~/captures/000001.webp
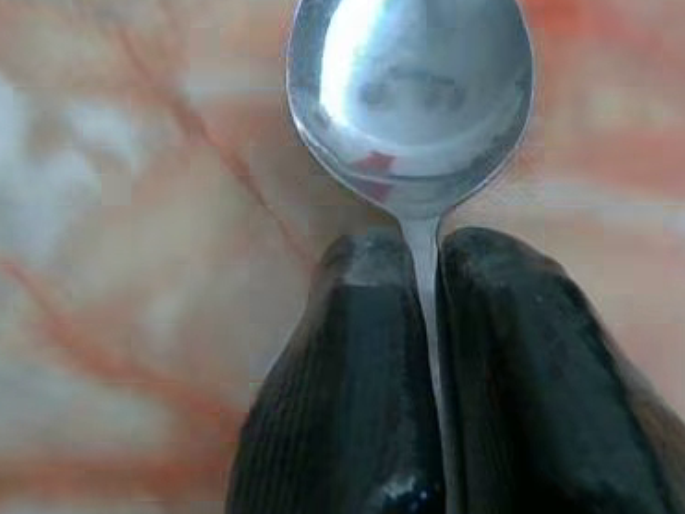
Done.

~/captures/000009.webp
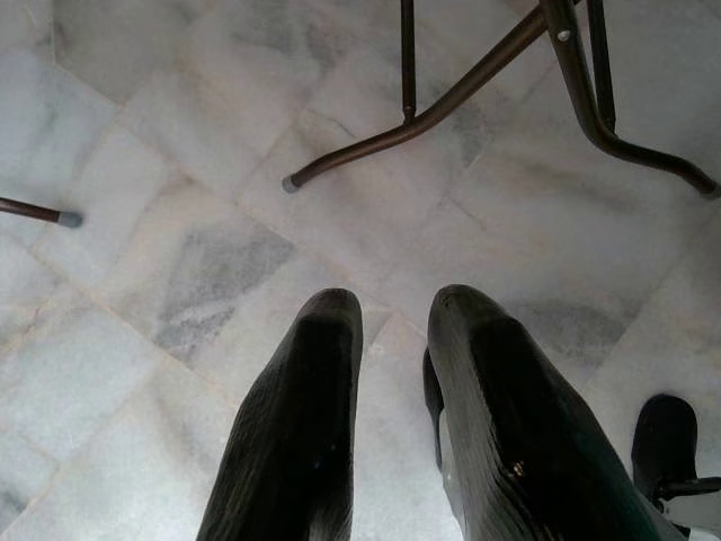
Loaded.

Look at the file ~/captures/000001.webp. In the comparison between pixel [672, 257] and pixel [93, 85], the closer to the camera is pixel [672, 257].
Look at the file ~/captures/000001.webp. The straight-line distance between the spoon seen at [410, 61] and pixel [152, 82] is 68 mm.
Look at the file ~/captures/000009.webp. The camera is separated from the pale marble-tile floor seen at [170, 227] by 765 mm.
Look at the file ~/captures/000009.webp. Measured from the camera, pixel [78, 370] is 732 mm away.
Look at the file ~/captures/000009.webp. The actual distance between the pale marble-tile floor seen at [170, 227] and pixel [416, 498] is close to 572 mm.
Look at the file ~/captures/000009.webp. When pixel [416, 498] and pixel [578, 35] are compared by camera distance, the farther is pixel [416, 498].
